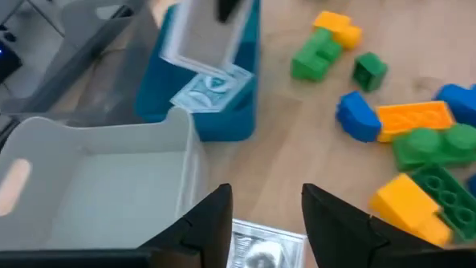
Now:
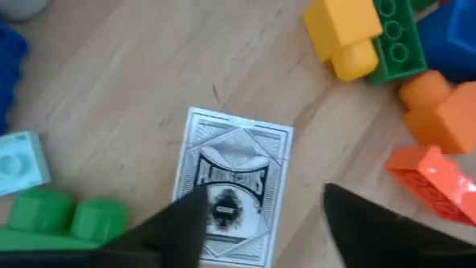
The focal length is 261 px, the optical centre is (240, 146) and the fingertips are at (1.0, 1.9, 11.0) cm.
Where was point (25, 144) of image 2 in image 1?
out of view
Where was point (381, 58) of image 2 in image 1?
[452, 225]
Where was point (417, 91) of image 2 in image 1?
out of view
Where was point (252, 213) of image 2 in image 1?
out of view
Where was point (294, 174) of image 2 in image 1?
out of view
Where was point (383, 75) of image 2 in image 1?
[460, 238]
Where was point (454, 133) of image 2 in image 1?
out of view
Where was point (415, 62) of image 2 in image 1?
out of view
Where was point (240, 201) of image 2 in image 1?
out of view
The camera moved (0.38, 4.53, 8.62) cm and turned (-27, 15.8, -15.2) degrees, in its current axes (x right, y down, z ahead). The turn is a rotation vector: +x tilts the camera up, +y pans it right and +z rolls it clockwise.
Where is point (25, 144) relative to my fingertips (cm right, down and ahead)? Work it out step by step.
Match in image 1: out of view, so can't triangulate
Depth: about 14.8 cm
Right of the camera: about -12.4 cm
Down from the camera: about -0.2 cm
Offset = (right, down, depth) - fingertips = (-12.4, -0.2, 14.8) - (1.0, 1.9, 11.0) = (-13.4, -2.1, 3.8) cm
Between the fingers? no
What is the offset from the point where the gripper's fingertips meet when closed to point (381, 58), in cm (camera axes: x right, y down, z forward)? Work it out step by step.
Match in image 1: (452, 225)
Lens distortion: small
Without the rotation = (452, 225) rotated by (27, -15.8, 15.2) degrees = (337, 132)
Parallax in y = 132 - 58 = 74 px
Pixels from centre = 132 - 146 = -14 px
Depth = (focal length * move down - pixels from centre * move ahead) / parallax = (261 * 4.53 - (-14) * 8.62) / 74 = (1182.33 - (-120.68)) / 74 = 1303.01 / 74 = 17.6 cm
Right of the camera: about 9.6 cm
Down from the camera: about -6.1 cm
Offset = (right, down, depth) - fingertips = (9.6, -6.1, 17.6) - (1.0, 1.9, 11.0) = (8.6, -8.0, 6.6) cm
Between the fingers? no
